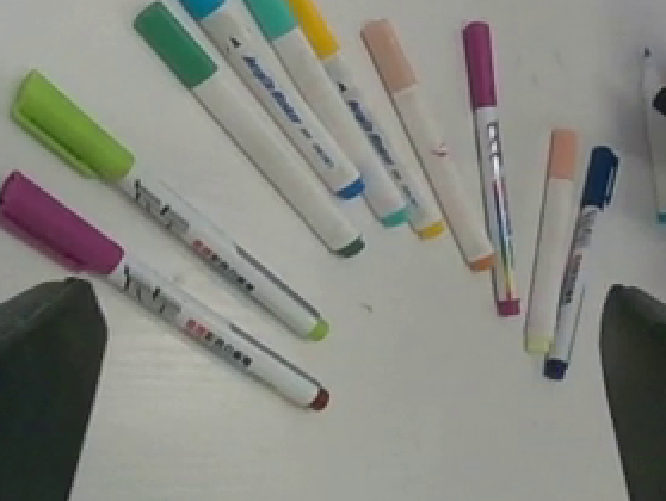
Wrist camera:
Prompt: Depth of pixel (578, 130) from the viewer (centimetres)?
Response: 51.2 centimetres

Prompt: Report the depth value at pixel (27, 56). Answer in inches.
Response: 11.4 inches

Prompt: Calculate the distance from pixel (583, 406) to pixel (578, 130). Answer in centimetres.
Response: 15.1 centimetres

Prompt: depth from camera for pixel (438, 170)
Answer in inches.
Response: 16.2 inches

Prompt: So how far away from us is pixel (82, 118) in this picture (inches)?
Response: 11.4 inches

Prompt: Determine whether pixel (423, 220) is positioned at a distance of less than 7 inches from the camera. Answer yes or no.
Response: no

